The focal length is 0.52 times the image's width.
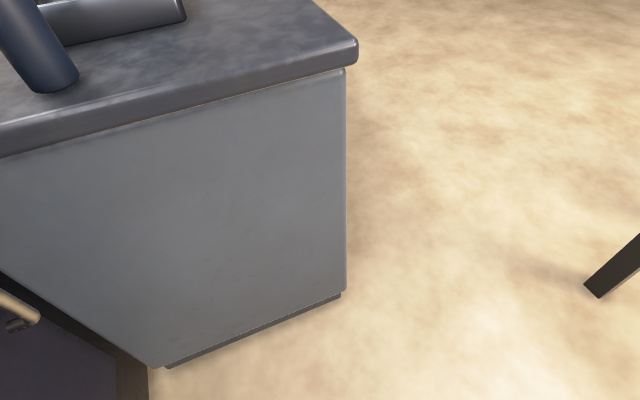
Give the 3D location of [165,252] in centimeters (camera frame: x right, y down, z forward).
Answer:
(-34.4, 11.7, 75.3)

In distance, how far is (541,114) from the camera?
2023 mm

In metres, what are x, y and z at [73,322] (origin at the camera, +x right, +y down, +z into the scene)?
(-0.634, 0.315, 0.871)

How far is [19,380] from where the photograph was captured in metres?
0.636

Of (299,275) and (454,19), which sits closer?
(299,275)

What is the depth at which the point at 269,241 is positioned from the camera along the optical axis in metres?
0.871

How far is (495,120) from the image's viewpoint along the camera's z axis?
2013 mm

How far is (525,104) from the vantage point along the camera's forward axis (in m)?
2.098

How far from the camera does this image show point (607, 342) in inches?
46.20

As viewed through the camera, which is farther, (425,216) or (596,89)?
(596,89)

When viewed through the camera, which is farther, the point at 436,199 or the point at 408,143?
the point at 408,143

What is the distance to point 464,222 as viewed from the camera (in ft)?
5.062

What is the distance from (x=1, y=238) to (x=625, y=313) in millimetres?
1816

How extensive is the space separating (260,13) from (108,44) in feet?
0.917

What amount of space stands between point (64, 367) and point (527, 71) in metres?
2.858

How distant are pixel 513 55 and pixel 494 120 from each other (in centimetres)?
86.2

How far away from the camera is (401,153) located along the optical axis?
1874mm

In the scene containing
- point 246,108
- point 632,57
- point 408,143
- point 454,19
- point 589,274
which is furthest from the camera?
point 454,19

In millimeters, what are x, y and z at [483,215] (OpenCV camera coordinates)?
(755, 72, 1562)

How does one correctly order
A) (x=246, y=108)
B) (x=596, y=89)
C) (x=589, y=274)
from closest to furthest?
(x=246, y=108) → (x=589, y=274) → (x=596, y=89)

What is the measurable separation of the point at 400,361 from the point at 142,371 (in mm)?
883

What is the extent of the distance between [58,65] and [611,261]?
62.97 inches

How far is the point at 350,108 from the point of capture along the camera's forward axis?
2.185 metres
